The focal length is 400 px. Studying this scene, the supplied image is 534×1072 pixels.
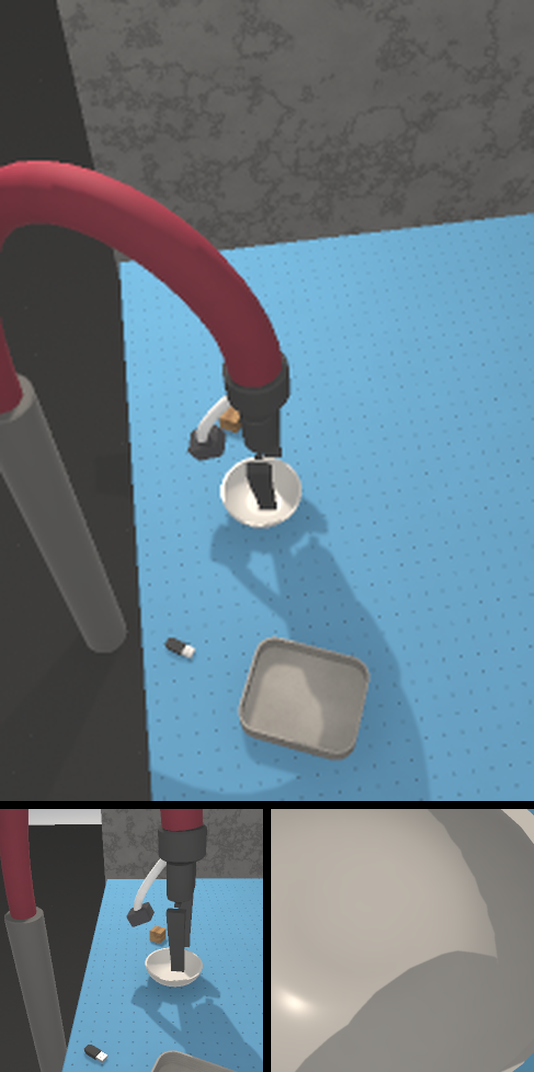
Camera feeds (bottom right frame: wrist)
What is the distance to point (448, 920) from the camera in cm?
11.6

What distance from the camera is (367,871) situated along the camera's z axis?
10.8 centimetres

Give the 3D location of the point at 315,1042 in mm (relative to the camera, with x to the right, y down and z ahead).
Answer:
(-27, 31, 127)

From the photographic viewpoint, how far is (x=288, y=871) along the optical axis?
107 millimetres

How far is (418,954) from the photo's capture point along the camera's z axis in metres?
0.12

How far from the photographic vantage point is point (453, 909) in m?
0.12

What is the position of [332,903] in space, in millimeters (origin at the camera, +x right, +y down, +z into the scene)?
(-20, -10, 113)

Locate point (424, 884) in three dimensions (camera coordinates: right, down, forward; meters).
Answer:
(0.006, -0.015, 0.110)

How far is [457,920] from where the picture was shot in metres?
0.12

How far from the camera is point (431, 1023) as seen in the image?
0.13 m

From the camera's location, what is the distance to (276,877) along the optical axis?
10.8cm

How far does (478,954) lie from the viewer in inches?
4.61
